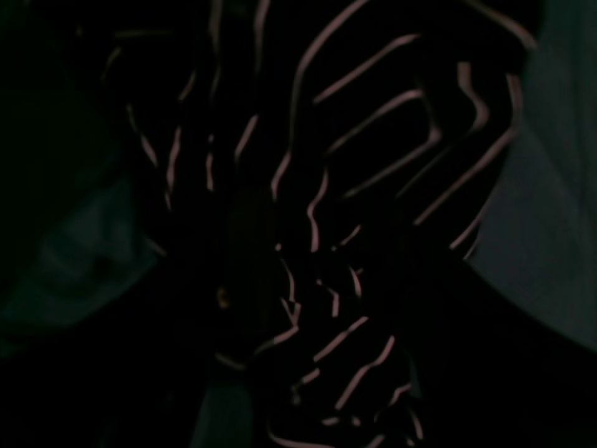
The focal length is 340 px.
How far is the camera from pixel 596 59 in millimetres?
230

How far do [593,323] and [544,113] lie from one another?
145 millimetres

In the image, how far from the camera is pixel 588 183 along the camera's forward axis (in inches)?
8.73

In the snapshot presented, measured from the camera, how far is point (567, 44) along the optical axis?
0.232m

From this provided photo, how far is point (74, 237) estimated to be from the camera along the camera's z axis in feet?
0.812

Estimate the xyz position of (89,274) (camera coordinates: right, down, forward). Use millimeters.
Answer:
(-146, 35, 245)

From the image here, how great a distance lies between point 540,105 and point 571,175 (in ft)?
0.173

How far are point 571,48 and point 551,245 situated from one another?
14.2cm

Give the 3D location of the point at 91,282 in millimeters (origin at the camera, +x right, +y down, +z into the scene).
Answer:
(-144, 41, 245)

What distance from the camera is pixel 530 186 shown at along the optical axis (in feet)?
0.736

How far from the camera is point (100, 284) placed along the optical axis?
245 mm

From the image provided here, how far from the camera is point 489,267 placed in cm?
22.1

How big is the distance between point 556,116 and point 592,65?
47 millimetres

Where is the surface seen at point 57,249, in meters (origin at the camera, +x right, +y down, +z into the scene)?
(-0.170, 0.018, 0.248)

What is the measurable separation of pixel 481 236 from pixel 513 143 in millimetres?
69

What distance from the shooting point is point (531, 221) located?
8.72 inches

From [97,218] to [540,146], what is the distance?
313 millimetres

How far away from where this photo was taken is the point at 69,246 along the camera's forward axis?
24.7 centimetres
